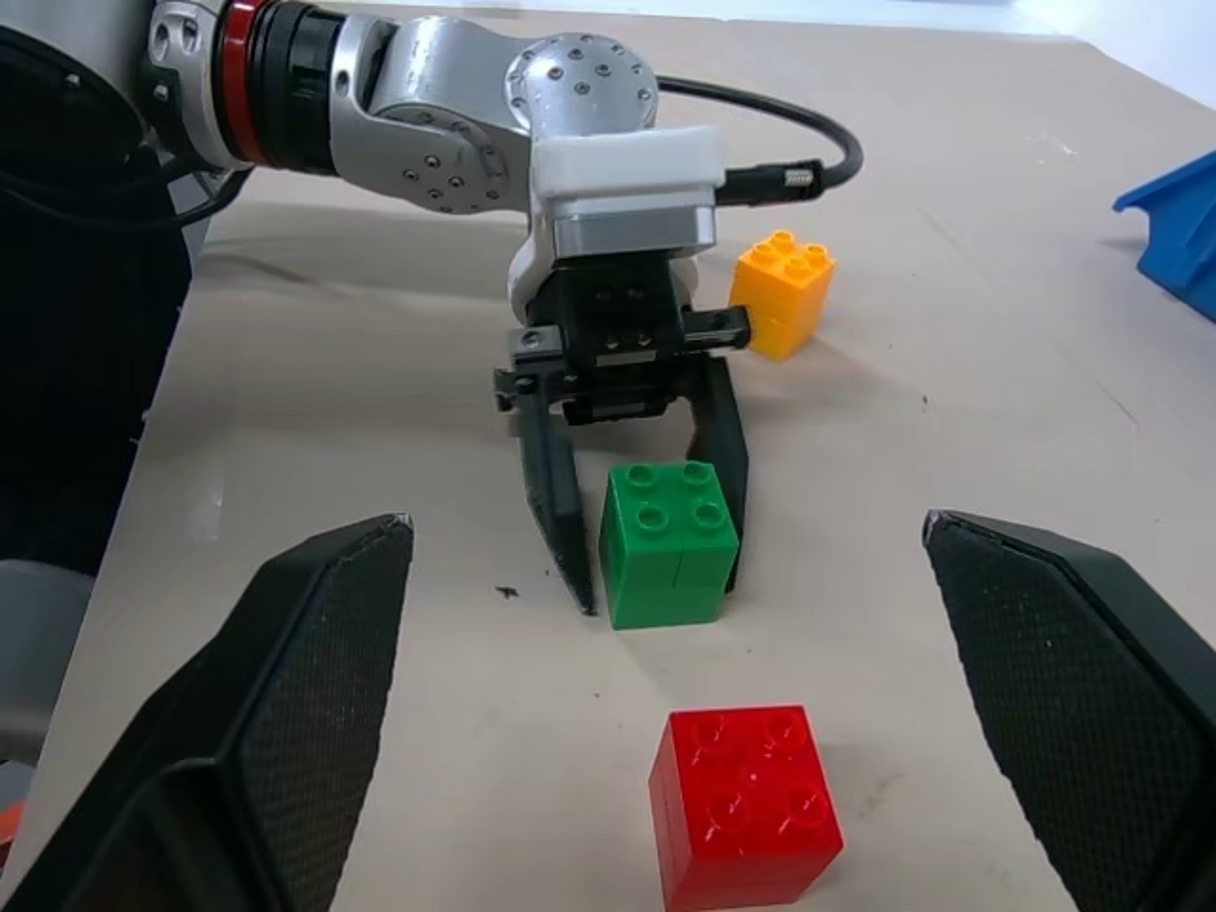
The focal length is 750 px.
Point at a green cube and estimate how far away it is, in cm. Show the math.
Pixel: (669, 542)
Edges: (666, 467), (672, 624)
Size in pixels = sqrt((672 - 666)^2 + (624 - 467)^2) = 157 px
Physical size: about 4.5 cm
Distance = focal length * physical size / size in pixels = 750 * 4.5 / 157 = 21.5 cm
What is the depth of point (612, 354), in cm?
22.4
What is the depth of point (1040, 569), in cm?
7.7
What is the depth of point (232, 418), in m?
0.259
